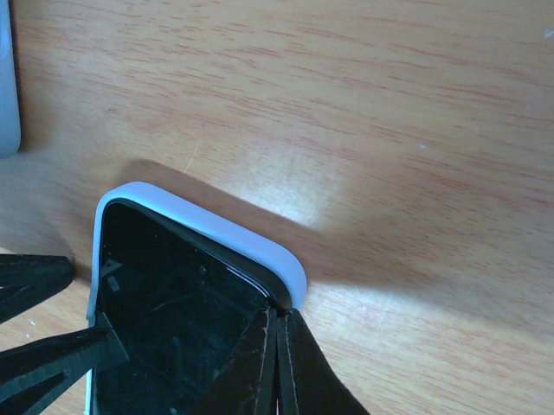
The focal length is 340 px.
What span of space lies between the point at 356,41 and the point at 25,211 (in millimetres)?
151

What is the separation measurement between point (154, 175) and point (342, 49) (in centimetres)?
7.2

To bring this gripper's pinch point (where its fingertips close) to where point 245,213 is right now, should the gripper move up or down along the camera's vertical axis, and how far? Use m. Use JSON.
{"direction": "up", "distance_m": 0.031}

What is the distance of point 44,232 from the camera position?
148 mm

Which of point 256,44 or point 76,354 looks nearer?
point 256,44

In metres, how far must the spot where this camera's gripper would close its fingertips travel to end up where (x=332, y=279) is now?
0.023

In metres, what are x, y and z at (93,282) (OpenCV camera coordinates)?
(-0.070, 0.030, 0.130)

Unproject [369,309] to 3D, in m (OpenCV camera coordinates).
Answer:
(0.029, 0.032, 0.106)

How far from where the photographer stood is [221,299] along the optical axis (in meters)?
0.105

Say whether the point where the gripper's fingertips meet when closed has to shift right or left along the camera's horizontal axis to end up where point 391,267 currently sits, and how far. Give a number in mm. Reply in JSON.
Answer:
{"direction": "right", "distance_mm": 33}

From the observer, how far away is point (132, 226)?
0.366 feet

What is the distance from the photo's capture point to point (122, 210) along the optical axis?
0.111m

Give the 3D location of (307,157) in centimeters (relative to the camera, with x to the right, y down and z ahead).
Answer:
(0.9, -1.3, 9.5)

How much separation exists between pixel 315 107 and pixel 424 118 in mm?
27

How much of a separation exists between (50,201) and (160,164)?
0.201ft

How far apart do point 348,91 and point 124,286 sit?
10.1 centimetres

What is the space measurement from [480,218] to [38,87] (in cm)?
14.8

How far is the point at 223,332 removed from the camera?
0.358ft

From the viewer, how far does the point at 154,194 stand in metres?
0.112

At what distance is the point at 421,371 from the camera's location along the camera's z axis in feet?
0.352

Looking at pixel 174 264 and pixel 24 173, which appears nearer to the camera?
pixel 174 264

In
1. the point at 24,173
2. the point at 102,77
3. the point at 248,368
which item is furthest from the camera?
the point at 24,173

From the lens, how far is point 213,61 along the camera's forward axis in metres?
0.095

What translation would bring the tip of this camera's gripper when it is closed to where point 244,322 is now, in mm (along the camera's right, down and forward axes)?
(-10, 2, 8)

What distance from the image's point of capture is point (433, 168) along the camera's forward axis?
85 millimetres

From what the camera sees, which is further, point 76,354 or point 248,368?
point 76,354

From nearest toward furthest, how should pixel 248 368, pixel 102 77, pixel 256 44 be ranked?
pixel 248 368 → pixel 256 44 → pixel 102 77
